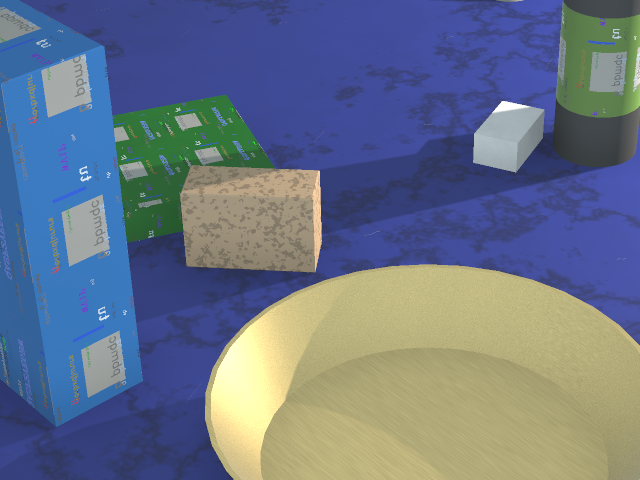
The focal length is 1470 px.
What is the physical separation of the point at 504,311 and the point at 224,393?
0.585ft

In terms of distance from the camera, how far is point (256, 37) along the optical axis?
123.8 centimetres

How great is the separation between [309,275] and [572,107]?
0.769ft

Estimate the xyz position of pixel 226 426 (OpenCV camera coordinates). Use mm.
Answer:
(-49, 98, 769)

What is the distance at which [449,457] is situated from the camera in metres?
0.786

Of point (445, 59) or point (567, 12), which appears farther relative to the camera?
point (445, 59)

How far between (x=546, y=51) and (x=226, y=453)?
57.8 centimetres

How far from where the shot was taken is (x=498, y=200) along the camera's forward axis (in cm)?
101.1

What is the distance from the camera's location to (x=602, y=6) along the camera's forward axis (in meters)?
0.978

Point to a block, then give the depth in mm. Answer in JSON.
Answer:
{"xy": [508, 136], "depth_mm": 1037}

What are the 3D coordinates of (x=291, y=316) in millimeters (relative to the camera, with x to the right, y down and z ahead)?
(-16, 44, 841)

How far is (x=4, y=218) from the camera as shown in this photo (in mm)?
762

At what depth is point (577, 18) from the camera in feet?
3.259

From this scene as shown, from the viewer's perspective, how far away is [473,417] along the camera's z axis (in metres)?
0.813

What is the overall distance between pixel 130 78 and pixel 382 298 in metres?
0.403

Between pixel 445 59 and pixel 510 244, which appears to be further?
pixel 445 59

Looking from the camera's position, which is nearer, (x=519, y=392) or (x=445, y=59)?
(x=519, y=392)

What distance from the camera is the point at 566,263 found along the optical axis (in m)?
0.945
